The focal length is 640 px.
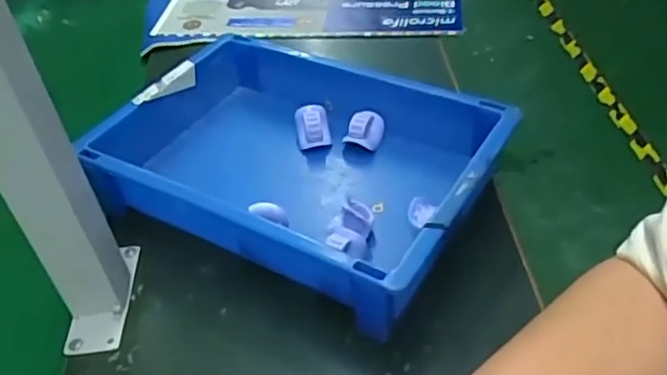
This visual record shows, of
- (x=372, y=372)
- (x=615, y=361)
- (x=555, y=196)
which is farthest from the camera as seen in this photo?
(x=555, y=196)

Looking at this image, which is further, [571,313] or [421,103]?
[421,103]

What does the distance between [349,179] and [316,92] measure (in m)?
0.11

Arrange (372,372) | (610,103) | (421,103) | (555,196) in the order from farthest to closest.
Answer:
(610,103)
(555,196)
(421,103)
(372,372)

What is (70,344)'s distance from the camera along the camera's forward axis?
0.46 m

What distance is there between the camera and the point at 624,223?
1.62 metres

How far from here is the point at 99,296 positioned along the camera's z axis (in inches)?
18.05

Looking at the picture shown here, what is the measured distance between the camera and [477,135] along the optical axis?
55.1cm

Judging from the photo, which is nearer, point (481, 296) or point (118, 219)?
point (481, 296)

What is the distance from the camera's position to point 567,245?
1.48 meters

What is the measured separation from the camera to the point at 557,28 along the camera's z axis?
7.596 feet

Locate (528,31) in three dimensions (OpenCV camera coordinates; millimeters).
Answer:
(697, -556, 2300)

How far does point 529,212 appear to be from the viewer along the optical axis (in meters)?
1.56

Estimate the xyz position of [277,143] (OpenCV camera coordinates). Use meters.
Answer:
(-0.053, -0.042, 0.605)

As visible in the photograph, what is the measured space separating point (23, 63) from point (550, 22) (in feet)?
7.44

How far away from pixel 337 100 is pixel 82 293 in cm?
28.4

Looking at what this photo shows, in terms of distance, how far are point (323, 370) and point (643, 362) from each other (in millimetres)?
195

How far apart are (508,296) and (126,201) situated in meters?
0.32

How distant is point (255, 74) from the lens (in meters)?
0.65

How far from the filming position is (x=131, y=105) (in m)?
0.56

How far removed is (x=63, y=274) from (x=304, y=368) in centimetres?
17.7

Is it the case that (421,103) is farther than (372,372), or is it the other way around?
(421,103)

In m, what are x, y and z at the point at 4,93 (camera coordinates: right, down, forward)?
(-0.178, -0.051, 0.349)
